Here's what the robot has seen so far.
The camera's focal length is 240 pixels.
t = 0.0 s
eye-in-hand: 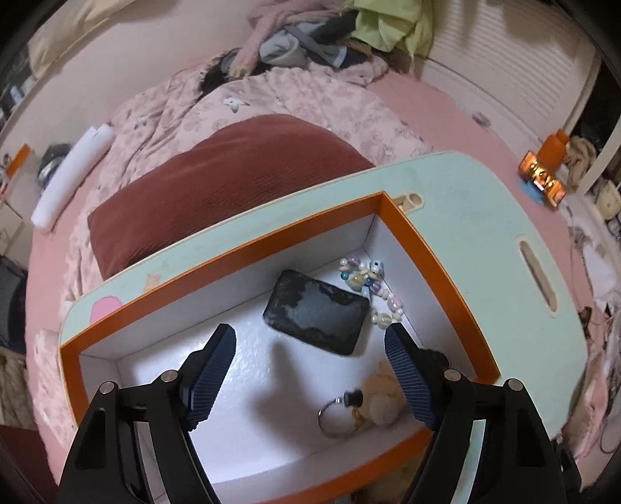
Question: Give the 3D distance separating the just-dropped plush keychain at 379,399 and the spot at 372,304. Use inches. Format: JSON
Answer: {"value_in": 2.7}

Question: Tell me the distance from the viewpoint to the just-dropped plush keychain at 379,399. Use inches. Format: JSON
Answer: {"value_in": 4.7}

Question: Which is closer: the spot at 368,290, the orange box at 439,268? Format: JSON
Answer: {"value": "orange box at 439,268"}

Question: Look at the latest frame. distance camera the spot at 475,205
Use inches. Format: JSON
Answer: {"value_in": 8.3}

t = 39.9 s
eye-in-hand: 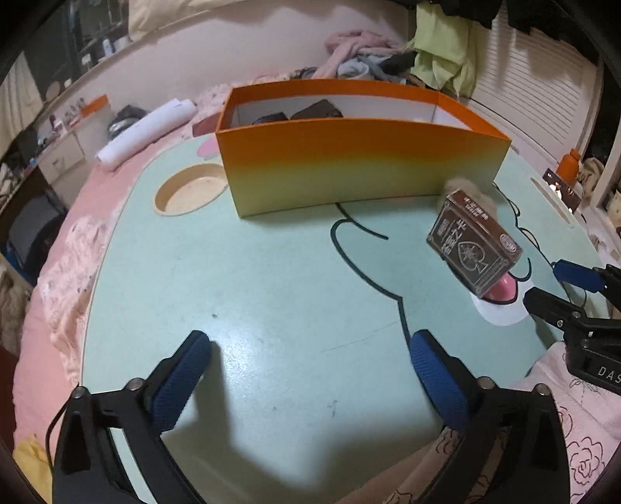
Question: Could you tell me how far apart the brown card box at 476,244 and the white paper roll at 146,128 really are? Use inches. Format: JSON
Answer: {"value_in": 48.0}

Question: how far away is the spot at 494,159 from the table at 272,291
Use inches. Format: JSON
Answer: {"value_in": 8.4}

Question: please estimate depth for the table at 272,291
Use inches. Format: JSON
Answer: {"value_in": 5.2}

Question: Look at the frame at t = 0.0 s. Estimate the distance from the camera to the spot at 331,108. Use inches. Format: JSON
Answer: {"value_in": 17.8}

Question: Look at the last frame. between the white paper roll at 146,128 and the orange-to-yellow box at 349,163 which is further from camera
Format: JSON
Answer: {"value": "white paper roll"}

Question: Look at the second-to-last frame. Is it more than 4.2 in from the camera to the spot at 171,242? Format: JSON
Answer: {"value": true}

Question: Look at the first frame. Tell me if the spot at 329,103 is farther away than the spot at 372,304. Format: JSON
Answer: {"value": true}

